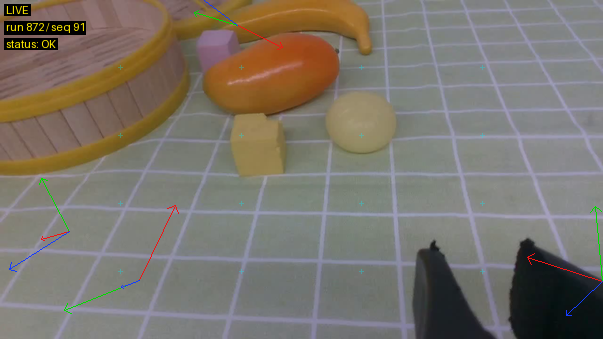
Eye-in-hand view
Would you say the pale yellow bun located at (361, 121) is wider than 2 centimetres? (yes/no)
yes
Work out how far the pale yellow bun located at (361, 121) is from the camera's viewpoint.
32.1 centimetres
